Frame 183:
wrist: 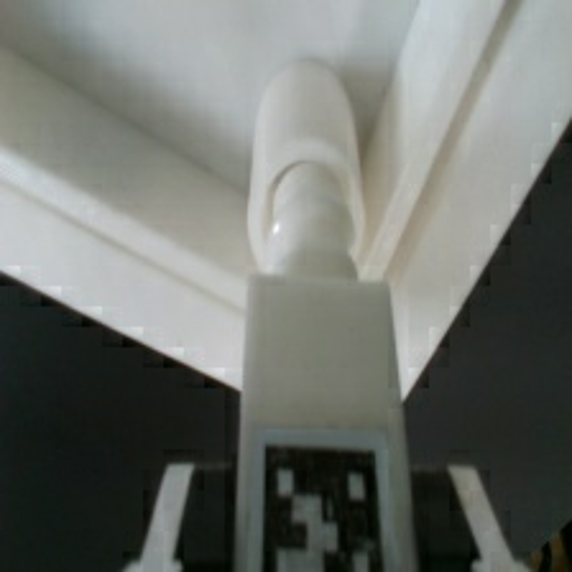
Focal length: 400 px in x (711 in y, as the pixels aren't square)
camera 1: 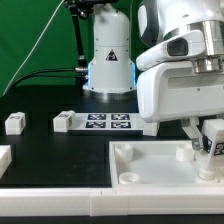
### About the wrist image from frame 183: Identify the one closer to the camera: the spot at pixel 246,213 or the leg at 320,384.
Going with the leg at 320,384.

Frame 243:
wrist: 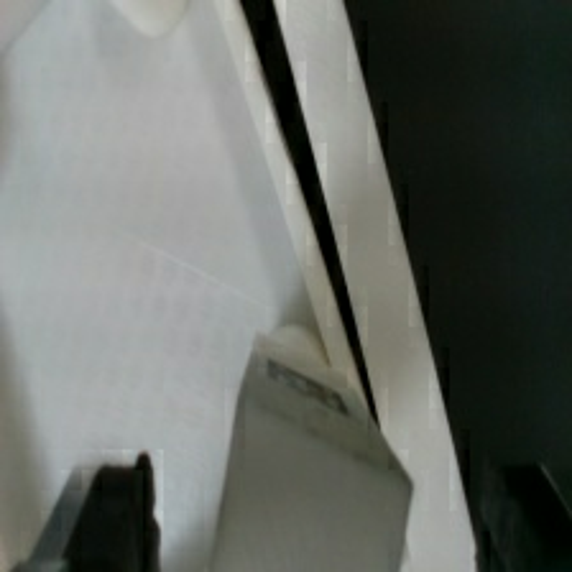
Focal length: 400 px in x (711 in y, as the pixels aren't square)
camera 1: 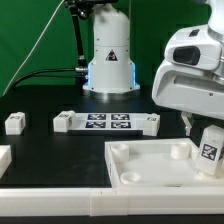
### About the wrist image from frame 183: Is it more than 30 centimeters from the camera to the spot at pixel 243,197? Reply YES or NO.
NO

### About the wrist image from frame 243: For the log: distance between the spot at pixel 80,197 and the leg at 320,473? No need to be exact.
About 14 centimeters, straight-line.

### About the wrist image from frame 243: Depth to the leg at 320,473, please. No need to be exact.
7 centimeters from the camera.

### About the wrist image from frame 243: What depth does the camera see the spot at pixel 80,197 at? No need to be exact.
Somewhere near 17 centimeters.

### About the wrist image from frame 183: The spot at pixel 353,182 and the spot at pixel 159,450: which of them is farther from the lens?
The spot at pixel 159,450, I'd say.

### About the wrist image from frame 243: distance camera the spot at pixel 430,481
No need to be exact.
That's 13 centimeters.

